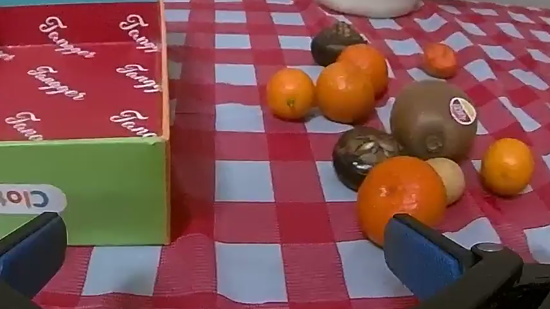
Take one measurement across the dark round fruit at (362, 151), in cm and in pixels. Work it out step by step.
Actual size ~ 3.2 cm
Edge pixels: (336, 172), (386, 132)
Size in the image = sqrt((386 - 336)**2 + (172 - 132)**2) = 64 px
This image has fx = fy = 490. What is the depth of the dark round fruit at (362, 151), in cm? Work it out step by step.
Depth = focal length * actual size / size in the image = 490 * 3.2 / 64 = 24.5 cm
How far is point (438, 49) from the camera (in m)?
0.358
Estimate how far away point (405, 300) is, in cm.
17.6
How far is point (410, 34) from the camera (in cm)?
43.9
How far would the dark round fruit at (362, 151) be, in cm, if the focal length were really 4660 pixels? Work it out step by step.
Depth = focal length * actual size / size in the image = 4660 * 3.2 / 64 = 233.0 cm
